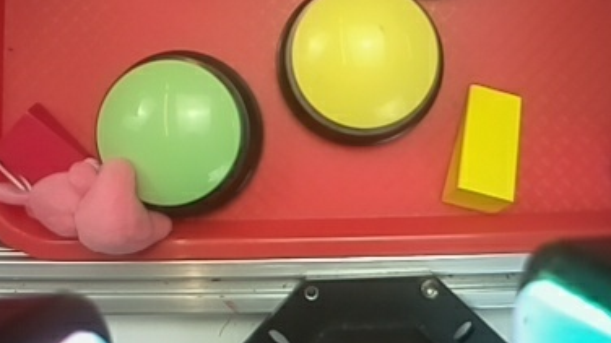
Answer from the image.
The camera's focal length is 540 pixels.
In the frame, the yellow button at pixel (x=361, y=59) relative to the red block at pixel (x=33, y=148) is on the right.
To place the yellow button at pixel (x=361, y=59) at the yellow wedge, the robot would have to move it horizontally to the right in the image.
To place the red block at pixel (x=33, y=148) at the green button at pixel (x=176, y=129), the robot would have to move it horizontally to the right in the image.
compared to the yellow button at pixel (x=361, y=59), the pink plush is more to the left in this shot.
Vertical direction in the photo, the red block at pixel (x=33, y=148) to the yellow button at pixel (x=361, y=59): up.
